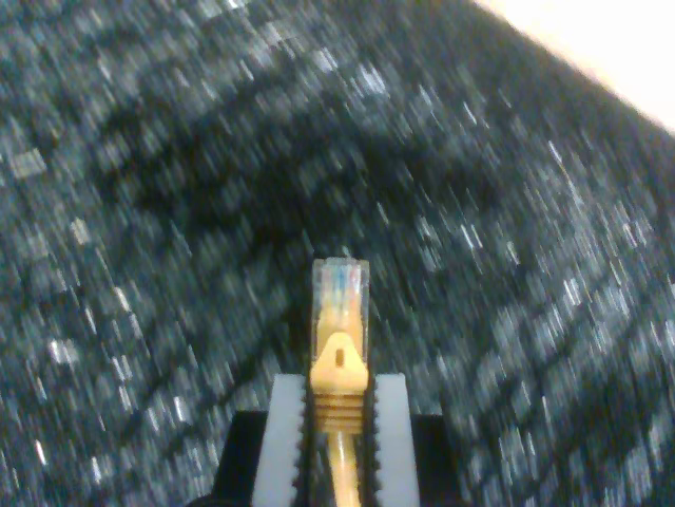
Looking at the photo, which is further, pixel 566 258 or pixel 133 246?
pixel 566 258

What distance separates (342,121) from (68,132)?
0.059m

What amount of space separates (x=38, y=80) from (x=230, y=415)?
0.089 meters

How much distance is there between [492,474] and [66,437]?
11.7 centimetres

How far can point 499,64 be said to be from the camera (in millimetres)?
151

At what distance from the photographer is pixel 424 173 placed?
0.509 feet

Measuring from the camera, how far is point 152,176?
14.2cm

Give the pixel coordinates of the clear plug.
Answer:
(340, 279)

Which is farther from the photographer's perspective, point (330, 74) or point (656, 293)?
point (656, 293)

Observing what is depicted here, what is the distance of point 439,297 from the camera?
0.165 m

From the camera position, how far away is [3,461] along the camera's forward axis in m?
0.156

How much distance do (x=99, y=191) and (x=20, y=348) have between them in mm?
41

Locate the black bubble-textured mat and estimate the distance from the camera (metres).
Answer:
(158,212), 0.145 metres

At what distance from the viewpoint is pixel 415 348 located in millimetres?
168

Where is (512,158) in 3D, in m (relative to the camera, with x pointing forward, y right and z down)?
(0.159, 0.041, -0.023)

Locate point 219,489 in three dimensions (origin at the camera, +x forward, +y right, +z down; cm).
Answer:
(10.4, -2.0, 3.8)

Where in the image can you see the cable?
(340, 348)

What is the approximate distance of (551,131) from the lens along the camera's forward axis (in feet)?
0.520

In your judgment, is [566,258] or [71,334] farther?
[566,258]

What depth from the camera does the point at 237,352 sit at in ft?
0.520
